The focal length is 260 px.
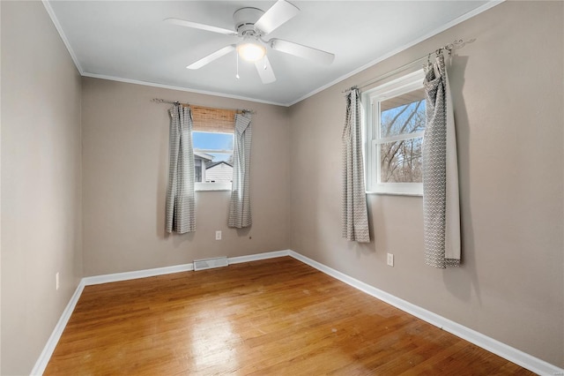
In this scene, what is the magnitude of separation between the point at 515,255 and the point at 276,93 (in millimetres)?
3101

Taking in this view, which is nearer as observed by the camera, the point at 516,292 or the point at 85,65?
the point at 516,292

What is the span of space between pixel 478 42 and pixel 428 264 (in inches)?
66.3

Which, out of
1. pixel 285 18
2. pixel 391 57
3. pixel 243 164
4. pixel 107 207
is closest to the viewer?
pixel 285 18

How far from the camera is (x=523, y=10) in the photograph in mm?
1682

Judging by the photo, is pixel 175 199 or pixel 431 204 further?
pixel 175 199

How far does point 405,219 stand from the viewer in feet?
8.04

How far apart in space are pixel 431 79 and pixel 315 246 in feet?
7.89

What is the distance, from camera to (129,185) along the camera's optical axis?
3240 millimetres

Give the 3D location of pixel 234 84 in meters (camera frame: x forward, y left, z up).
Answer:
(3.36, 0.60, 1.32)

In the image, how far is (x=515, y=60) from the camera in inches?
68.0

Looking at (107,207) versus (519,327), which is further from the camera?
(107,207)

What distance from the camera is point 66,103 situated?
237 cm

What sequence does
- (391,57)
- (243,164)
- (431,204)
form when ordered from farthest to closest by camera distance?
(243,164) → (391,57) → (431,204)

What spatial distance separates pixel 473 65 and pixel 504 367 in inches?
80.9

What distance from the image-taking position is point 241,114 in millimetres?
3846

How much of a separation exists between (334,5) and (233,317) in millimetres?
2585

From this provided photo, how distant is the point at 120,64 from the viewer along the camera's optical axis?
109 inches

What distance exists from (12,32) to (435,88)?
269cm

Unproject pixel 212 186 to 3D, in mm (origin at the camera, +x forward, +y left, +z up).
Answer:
(3721, 975, 19)

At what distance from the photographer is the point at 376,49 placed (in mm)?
2488

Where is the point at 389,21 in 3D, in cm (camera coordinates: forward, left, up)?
(205, -83, 129)

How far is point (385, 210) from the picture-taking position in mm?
2641
